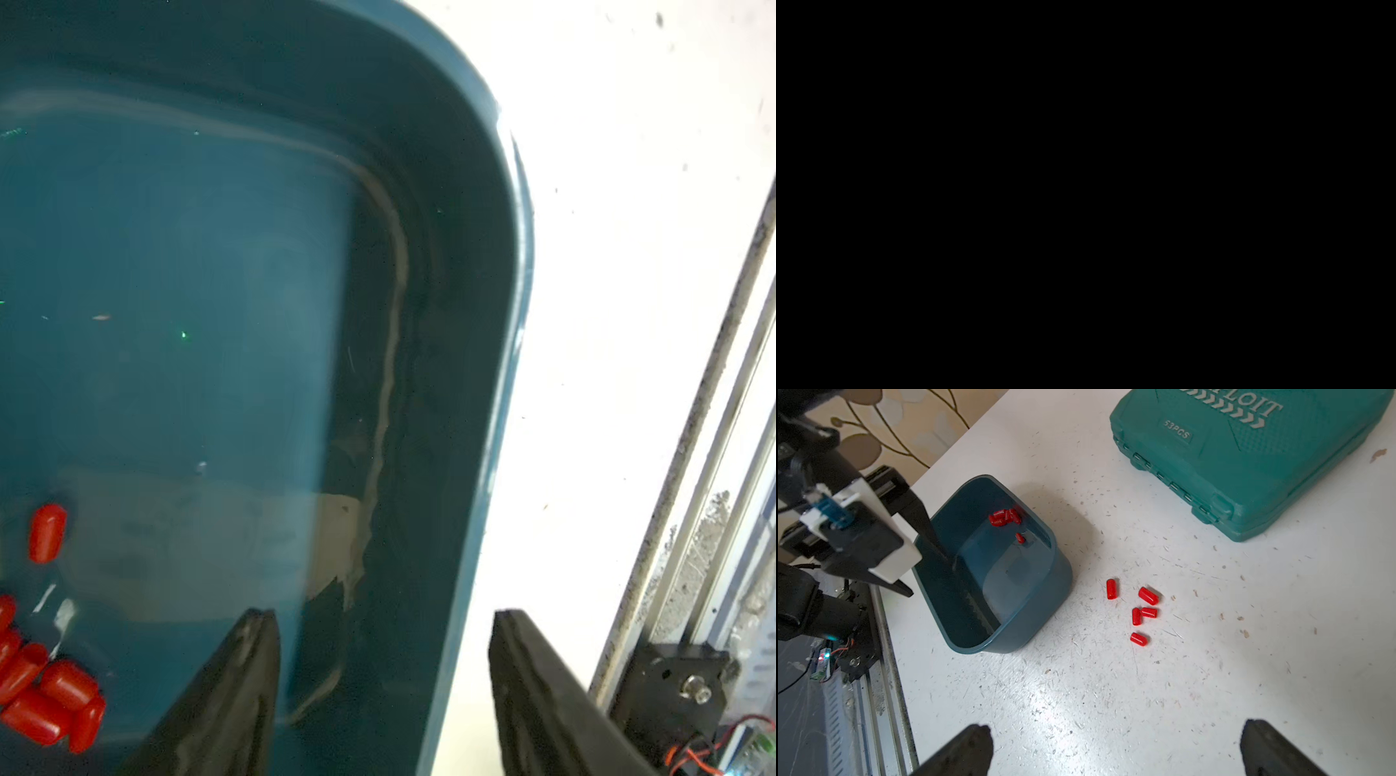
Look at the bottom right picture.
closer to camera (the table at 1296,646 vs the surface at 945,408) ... the table at 1296,646
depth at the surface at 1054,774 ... 26.3 cm
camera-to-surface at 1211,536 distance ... 28.5 cm
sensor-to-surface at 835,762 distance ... 39.6 cm
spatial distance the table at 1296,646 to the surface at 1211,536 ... 13.1 cm
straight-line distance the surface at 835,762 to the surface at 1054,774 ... 35.1 cm
